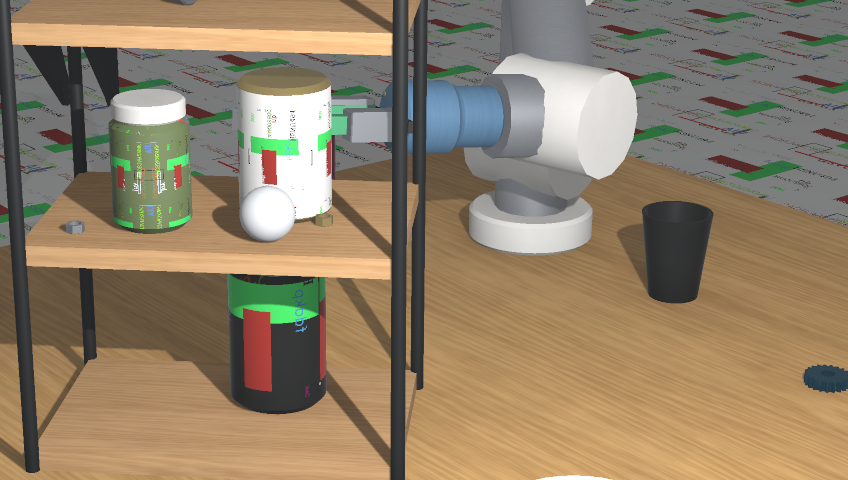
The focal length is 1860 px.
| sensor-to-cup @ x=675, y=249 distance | 1.8 metres. |
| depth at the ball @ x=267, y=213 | 1.4 metres. |
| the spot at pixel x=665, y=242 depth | 1.8 metres. |
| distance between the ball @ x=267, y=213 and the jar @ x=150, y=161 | 0.1 metres. |
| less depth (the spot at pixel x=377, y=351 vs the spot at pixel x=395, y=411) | The spot at pixel x=395, y=411. |
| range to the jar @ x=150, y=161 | 1.4 metres. |
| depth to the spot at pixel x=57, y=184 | 4.2 metres. |
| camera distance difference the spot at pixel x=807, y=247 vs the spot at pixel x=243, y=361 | 0.5 metres. |
